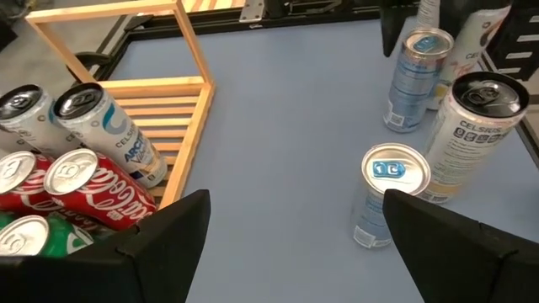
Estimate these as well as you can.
For alignment with the black-topped can at <485, 102>, what lateral step should the arm take? Report lengths in cm.
right: 16.5

How far must I translate sideways so my jaws align with the red Coca-Cola can at <88, 185>? Report lengths in cm.
left: 19.0

how much left or right till im lined up with the silver can at <396, 169>
Report lengths in cm.
right: 9.0

